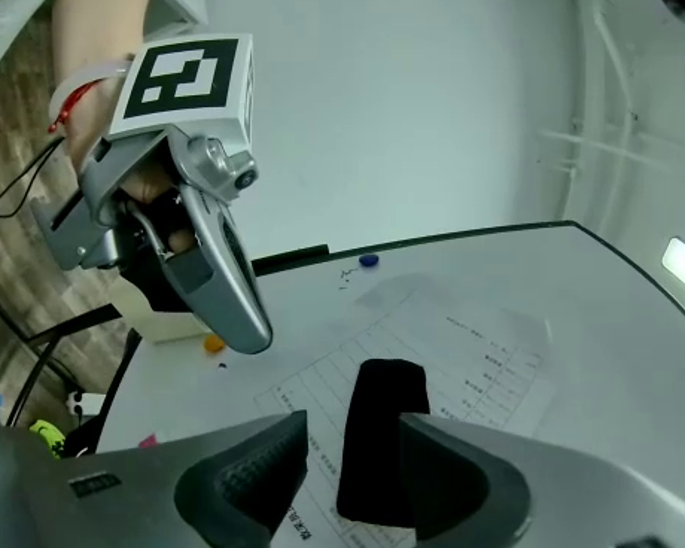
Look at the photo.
Measured from the camera, the eraser at pixel <384, 392> is 160 mm away.
From the lens, the spot at pixel <453, 253> is about 321 mm away.
The spot at pixel <402, 301> is at a depth of 250 mm.
